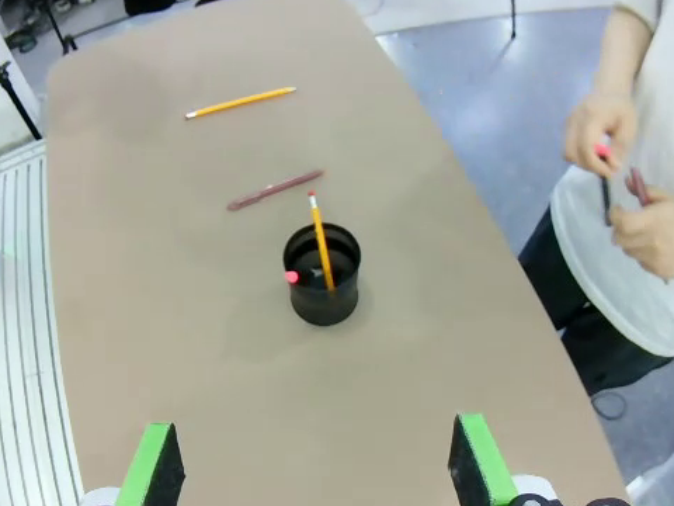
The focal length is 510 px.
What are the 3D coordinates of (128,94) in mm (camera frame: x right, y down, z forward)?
(-358, -280, 811)

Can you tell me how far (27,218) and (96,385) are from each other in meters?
0.473

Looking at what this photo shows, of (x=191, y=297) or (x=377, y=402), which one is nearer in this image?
(x=377, y=402)

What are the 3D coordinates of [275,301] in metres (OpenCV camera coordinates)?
(-0.074, 0.059, 0.619)

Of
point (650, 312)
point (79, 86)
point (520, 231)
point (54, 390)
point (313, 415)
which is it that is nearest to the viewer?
point (313, 415)

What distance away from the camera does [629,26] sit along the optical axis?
0.516 meters

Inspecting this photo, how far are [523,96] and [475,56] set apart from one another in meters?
0.311

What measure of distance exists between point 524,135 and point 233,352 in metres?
1.785

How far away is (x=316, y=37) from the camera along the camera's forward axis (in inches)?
34.21

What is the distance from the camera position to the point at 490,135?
199.7 centimetres

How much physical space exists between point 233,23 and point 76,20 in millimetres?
2202

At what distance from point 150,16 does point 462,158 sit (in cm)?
153.9

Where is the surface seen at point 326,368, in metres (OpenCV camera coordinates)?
(-0.011, 0.132, 0.575)

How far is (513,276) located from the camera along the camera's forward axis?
63.0 cm

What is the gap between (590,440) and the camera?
52.4 cm

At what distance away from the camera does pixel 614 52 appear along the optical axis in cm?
52.3

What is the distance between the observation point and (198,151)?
73.9cm

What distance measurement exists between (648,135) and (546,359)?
0.299 m

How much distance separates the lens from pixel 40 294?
0.773 m

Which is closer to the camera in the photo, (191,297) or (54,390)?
(191,297)

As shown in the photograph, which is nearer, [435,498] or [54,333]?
[435,498]

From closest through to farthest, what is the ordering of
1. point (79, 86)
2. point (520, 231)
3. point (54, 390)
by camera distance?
1. point (54, 390)
2. point (79, 86)
3. point (520, 231)

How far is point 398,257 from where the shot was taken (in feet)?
2.118
